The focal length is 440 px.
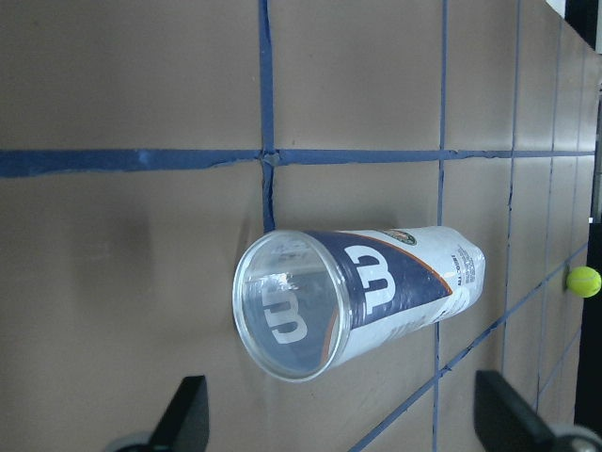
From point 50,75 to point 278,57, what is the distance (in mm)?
130

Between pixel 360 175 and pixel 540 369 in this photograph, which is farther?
pixel 540 369

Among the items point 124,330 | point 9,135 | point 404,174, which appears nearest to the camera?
point 9,135

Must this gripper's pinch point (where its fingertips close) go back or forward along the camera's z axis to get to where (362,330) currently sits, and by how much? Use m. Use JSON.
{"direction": "forward", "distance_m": 0.055}

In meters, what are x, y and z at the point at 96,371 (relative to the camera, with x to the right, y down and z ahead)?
(-0.092, 0.064, 0.191)

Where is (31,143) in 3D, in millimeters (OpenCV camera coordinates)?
(-104, -31, 165)

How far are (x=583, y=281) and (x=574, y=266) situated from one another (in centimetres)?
9.1

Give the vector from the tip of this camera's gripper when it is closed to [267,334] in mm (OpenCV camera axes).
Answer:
(-33, 3, 86)

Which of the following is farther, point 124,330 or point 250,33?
point 250,33

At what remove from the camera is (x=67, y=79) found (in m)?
0.17

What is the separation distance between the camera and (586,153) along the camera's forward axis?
1.05 m

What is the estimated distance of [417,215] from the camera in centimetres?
40.9

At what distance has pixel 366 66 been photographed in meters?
0.33

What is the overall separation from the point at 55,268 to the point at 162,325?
0.06 meters

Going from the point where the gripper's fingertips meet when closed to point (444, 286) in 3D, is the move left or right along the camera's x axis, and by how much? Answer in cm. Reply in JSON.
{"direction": "right", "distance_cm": 7.9}

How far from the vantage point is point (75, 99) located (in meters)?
0.18

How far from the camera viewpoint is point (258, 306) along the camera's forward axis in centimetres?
24.7

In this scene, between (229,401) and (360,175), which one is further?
(360,175)

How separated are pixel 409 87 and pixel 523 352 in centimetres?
58.0

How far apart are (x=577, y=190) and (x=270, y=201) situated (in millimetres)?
980

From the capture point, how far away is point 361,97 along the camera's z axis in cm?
32.6

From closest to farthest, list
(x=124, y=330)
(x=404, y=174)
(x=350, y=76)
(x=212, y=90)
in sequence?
(x=124, y=330) → (x=212, y=90) → (x=350, y=76) → (x=404, y=174)

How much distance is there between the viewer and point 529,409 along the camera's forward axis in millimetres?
119

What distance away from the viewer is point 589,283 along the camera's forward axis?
3.135 ft

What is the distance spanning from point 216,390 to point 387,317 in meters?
0.10

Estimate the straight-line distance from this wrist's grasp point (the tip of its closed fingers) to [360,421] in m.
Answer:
0.23

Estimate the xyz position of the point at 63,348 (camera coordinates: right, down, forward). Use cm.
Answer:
(-10.0, 5.1, 18.0)
